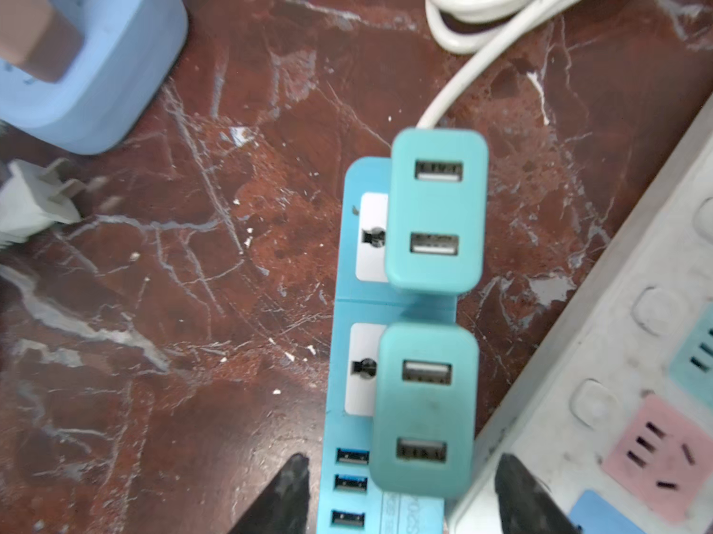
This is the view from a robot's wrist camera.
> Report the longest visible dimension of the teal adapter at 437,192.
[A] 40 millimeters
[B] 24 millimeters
[A] 40 millimeters
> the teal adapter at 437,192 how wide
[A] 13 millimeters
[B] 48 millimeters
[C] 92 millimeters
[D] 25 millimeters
[D] 25 millimeters
